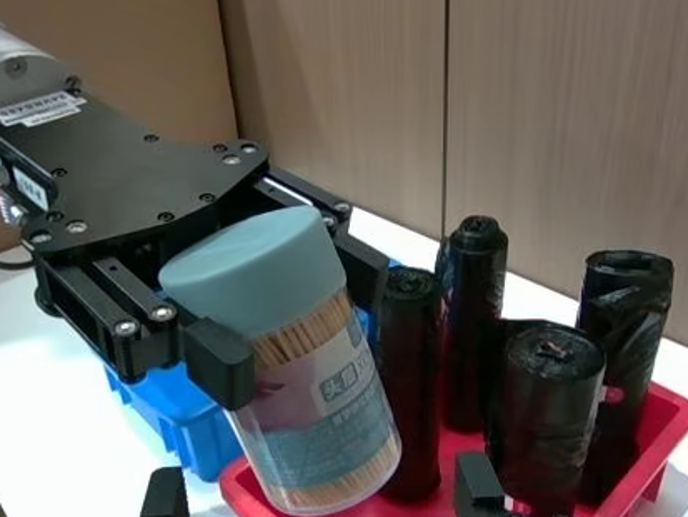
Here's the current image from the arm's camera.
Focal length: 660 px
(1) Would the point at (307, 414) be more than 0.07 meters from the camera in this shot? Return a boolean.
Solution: true
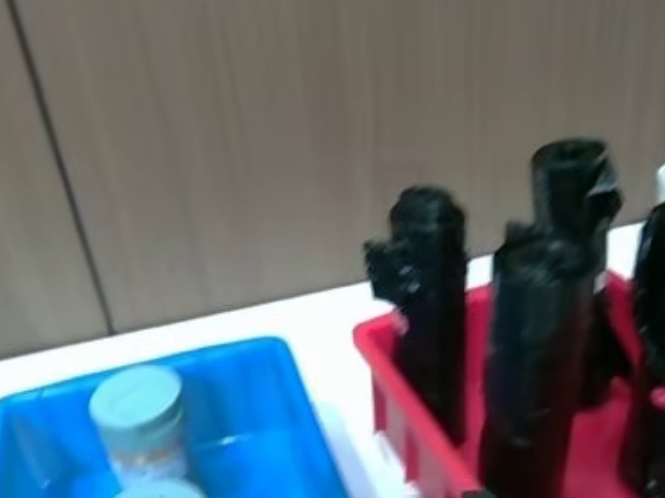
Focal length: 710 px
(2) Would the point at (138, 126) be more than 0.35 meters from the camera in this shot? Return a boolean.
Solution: true
